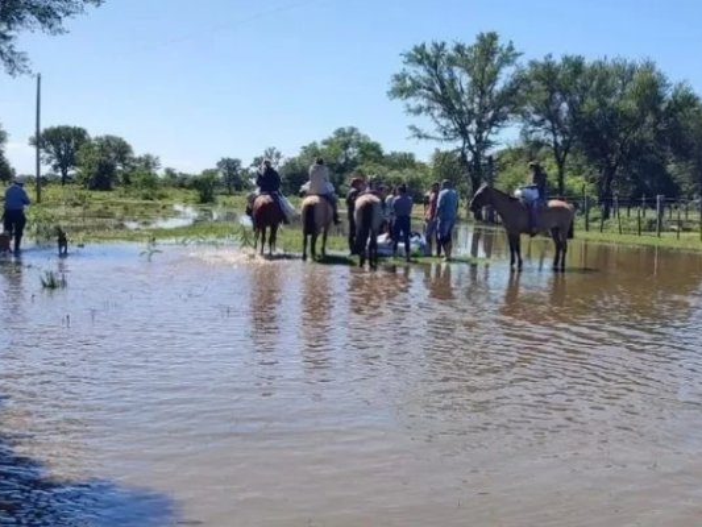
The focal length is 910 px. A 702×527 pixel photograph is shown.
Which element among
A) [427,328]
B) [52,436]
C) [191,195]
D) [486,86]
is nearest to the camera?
[52,436]

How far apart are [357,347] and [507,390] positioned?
2340 mm

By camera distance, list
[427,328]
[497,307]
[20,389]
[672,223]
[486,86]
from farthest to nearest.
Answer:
[486,86]
[672,223]
[497,307]
[427,328]
[20,389]

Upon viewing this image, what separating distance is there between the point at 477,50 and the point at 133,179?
1277 inches

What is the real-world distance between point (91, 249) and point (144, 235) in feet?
17.2

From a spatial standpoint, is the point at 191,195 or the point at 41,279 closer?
the point at 41,279

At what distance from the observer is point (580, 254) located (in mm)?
27823

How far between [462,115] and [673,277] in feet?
141

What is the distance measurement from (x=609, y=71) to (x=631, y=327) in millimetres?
50786

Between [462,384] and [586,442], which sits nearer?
[586,442]

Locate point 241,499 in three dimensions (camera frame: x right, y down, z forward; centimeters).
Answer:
(-66, 143, 554)

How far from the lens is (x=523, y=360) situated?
395 inches

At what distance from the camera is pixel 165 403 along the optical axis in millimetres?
7607

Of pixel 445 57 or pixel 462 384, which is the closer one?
pixel 462 384

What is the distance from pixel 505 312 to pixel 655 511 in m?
8.25

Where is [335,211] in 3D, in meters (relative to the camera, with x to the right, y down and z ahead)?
(-0.38, -1.25, 22.02)

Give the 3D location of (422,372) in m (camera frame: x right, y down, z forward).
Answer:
(0.72, 1.09, 9.20)

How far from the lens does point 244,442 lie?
6661mm

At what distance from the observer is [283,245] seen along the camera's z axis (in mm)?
24720

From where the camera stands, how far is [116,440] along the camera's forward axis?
21.6 feet

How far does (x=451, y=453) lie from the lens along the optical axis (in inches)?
258

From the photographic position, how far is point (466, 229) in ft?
147

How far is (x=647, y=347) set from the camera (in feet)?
36.6
